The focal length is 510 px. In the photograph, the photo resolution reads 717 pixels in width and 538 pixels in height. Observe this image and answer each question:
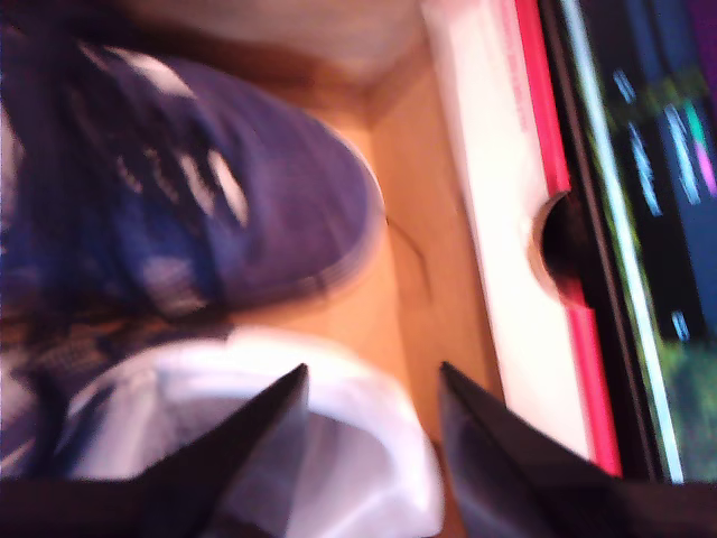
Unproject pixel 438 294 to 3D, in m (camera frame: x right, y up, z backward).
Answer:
(0.036, -0.012, -0.247)

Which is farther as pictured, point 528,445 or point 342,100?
point 342,100

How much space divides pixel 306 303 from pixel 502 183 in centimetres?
10.7

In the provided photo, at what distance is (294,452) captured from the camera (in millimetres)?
113

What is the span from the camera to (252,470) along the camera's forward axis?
86 mm

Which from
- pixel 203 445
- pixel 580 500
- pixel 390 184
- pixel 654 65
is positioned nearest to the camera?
pixel 580 500

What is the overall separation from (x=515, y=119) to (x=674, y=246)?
77 mm

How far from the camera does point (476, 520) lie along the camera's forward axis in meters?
0.10

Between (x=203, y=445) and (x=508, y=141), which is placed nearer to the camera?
(x=203, y=445)

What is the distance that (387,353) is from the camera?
0.877 feet

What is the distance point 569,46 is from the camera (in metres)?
0.20

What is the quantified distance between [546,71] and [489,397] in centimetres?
14.6

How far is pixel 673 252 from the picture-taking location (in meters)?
0.17

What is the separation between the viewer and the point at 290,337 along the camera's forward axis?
24.4 cm

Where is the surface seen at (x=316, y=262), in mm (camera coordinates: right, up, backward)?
(-21, 3, -220)

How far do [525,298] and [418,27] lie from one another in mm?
130

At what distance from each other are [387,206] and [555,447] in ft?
0.65

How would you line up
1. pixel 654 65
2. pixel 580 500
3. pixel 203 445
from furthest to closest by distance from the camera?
pixel 654 65, pixel 203 445, pixel 580 500

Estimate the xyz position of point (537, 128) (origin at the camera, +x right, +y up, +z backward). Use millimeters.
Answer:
(68, 56, -203)

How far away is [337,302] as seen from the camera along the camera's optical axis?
0.845 feet

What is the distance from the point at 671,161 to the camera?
0.17 meters

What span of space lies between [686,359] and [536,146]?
9.4cm

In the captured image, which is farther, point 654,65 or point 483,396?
point 654,65
